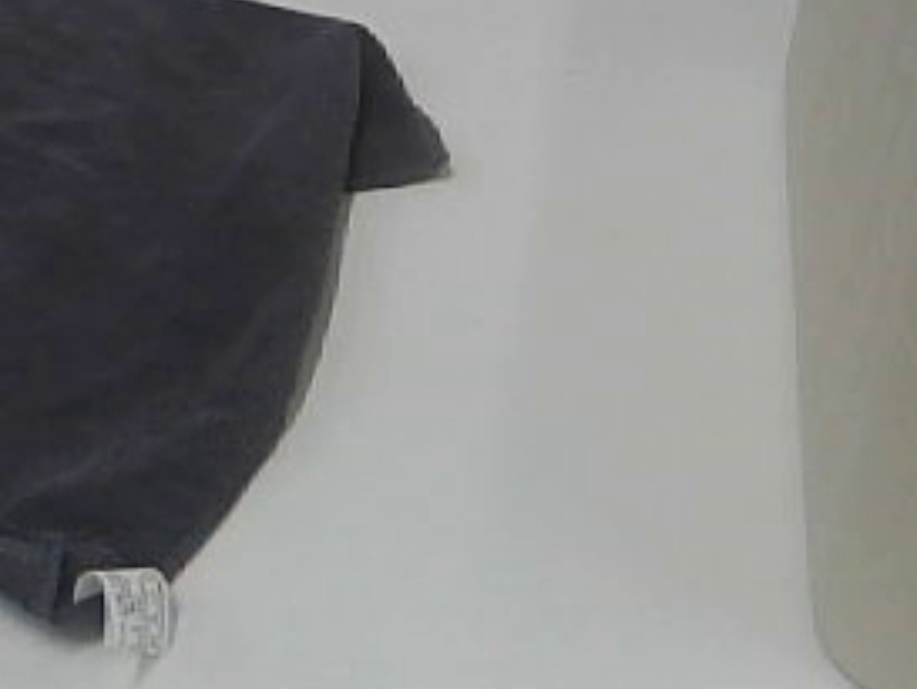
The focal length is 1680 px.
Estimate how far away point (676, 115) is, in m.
0.599
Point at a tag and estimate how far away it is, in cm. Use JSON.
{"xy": [136, 613], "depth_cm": 43.7}
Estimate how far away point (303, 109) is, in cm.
59.1
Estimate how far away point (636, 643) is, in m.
0.444
